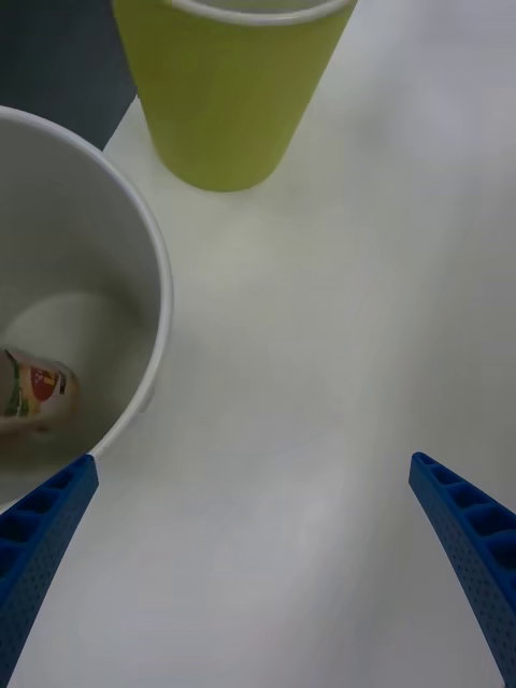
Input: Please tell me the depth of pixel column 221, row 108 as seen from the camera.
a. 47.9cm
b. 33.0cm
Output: b
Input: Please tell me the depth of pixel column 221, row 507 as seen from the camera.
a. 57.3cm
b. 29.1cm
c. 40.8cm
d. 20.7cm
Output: c
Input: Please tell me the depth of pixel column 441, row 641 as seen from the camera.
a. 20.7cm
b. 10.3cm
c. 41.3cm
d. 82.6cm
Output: c
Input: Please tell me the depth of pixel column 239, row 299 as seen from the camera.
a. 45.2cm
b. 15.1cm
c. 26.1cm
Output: a
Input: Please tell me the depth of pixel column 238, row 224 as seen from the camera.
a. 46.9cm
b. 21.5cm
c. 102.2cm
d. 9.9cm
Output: a
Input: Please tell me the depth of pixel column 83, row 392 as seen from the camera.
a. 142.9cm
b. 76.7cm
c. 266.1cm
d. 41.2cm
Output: d
